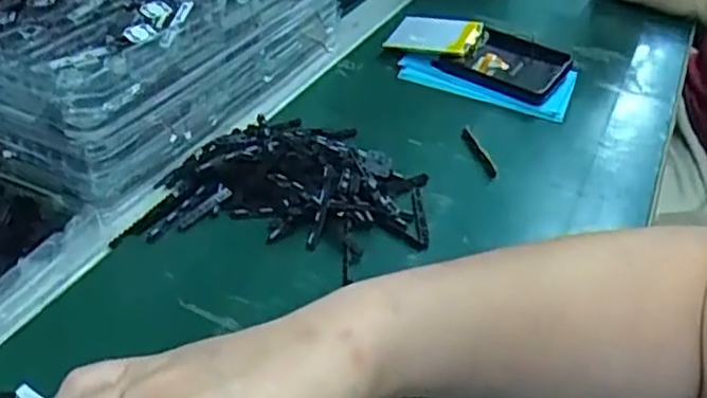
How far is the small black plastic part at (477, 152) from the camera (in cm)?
55.9
